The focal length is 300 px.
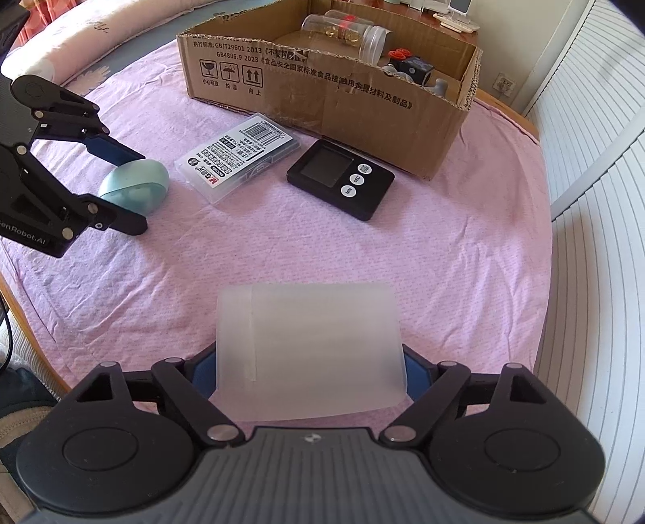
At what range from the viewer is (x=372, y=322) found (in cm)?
12.4

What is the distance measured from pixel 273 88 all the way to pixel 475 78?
0.168 m

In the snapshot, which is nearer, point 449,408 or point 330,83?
point 449,408

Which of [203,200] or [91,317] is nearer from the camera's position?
[91,317]

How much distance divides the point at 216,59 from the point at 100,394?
251mm

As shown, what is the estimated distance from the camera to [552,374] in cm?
32.0

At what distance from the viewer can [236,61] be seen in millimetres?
189

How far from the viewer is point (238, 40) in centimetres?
17.1

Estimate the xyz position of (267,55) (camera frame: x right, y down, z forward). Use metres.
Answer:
(-0.033, -0.164, 0.176)

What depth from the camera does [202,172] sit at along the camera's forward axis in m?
0.195

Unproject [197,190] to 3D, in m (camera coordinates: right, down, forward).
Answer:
(-0.083, -0.062, 0.201)

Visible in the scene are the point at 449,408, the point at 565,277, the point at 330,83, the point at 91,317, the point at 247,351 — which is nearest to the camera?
the point at 449,408

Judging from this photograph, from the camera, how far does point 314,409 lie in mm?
106

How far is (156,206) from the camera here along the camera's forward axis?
0.189 metres

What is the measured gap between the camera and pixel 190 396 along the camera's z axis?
0.068 metres

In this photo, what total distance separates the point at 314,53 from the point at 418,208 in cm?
13.6

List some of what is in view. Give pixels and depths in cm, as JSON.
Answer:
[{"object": "frosted white plastic box", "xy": [308, 350], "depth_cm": 11.6}, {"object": "pink cloth", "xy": [403, 258], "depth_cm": 19.3}]

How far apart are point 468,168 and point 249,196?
20.0 cm
